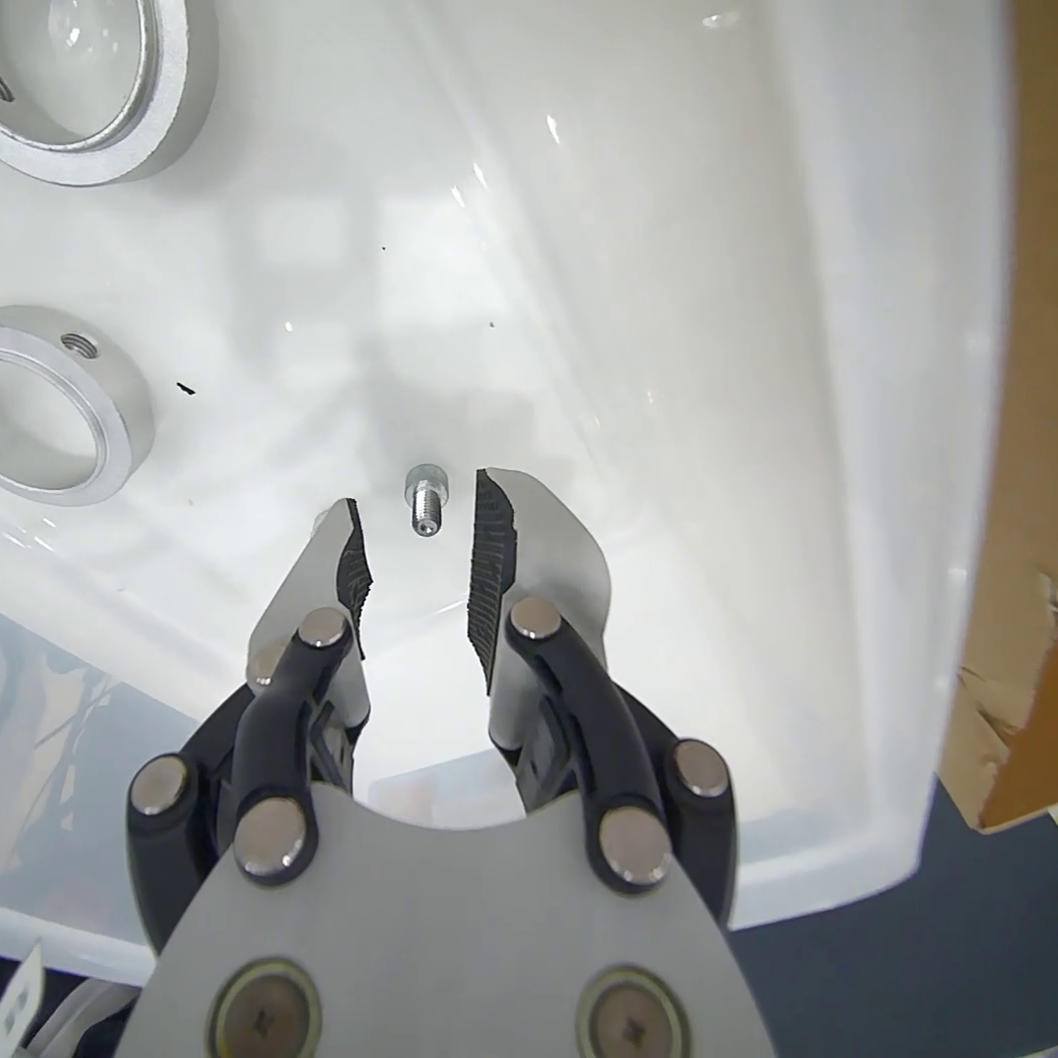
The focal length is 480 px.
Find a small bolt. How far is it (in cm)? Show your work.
Position in the image: (420, 498)
Opposite edges: (426, 464), (426, 536)
Apparent size = 536 - 464 = 72 px
True size ≈ 2.1 cm
Distance from the camera = focal length * true size / apparent size = 480 * 2.1 / 72 = 14.0 cm
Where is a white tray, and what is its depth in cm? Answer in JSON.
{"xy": [693, 302], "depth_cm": 11.2}
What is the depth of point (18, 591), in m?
0.17
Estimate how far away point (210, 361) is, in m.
0.12
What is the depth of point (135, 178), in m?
0.09
